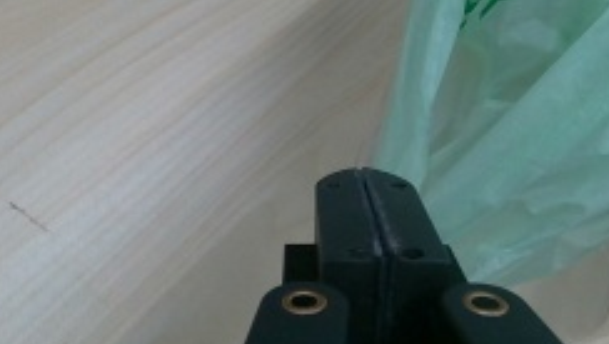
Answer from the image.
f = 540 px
- depth check: point [400, 11] vs point [195, 322], which is farther
Reply in plain English.
- Of point [400, 11] and point [195, 322], the more remote from the camera is point [400, 11].
- Given point [368, 61] and point [570, 290], return the one farther from the camera. Reply in plain English.
- Comparing how far point [368, 61] and point [570, 290] are from the camera, the farther is point [368, 61].
- Between point [515, 253] and point [158, 135], what's closest to the camera? Reply in plain English.
- Comparing point [515, 253] with point [158, 135], the nearer to the camera is point [515, 253].
- What's the spatial distance between point [400, 11] and point [158, 135] (cm)? Reply in plain English.
- The distance from point [400, 11] to point [158, 135] is 18.2 cm.
- Depth to point [213, 135], please. In cm, please. Reply in plain English.
- The distance between the lens and point [213, 135] is 25.3 cm.
